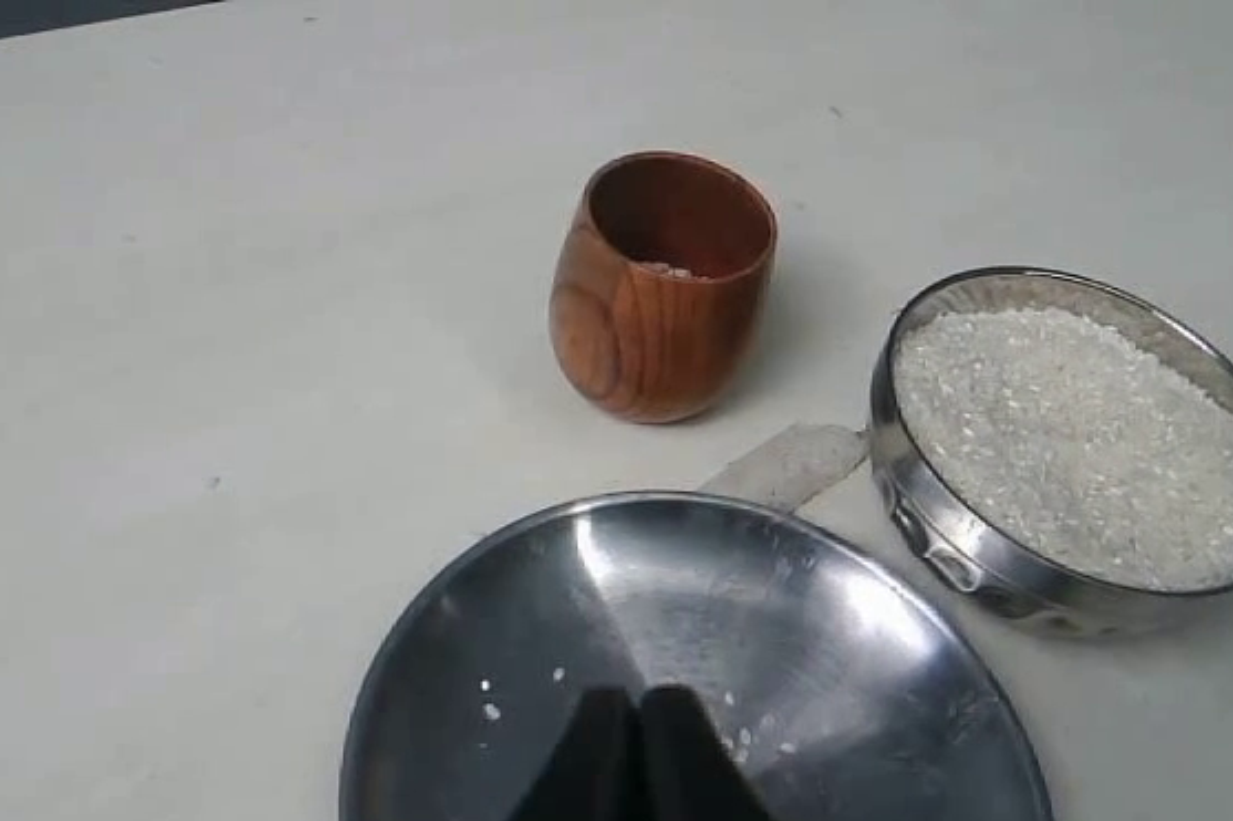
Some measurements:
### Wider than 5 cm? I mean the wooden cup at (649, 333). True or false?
True.

